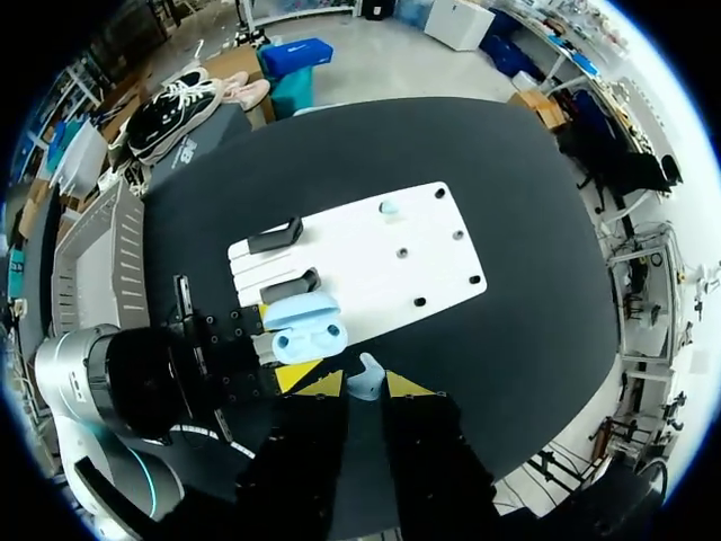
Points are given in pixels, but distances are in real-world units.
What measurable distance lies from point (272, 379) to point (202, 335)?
2.35 inches

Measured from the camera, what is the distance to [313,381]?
26.1 centimetres

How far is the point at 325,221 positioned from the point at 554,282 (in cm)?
37.5

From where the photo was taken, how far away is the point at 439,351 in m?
0.28

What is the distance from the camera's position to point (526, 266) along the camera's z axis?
0.993 feet

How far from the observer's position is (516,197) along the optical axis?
1.031 feet

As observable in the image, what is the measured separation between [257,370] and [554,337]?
0.42 m

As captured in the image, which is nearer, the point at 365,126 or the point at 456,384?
the point at 456,384

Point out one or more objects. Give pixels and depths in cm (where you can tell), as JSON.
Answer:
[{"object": "case", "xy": [305, 327], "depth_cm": 14.5}, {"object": "board", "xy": [372, 259], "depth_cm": 27.4}, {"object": "light blue earbud", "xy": [366, 380]}]

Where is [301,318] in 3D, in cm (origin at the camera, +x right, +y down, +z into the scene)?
(-4.0, 2.2, 14.5)

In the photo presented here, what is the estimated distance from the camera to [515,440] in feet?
0.91

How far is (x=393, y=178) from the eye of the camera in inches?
11.65

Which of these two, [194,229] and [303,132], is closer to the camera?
[194,229]

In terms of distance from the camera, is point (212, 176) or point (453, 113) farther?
point (453, 113)

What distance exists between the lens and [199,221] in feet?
0.88

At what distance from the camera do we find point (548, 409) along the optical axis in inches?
11.34

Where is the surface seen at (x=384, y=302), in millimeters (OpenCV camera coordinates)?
(22, 22, 270)

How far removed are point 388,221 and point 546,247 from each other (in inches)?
11.00
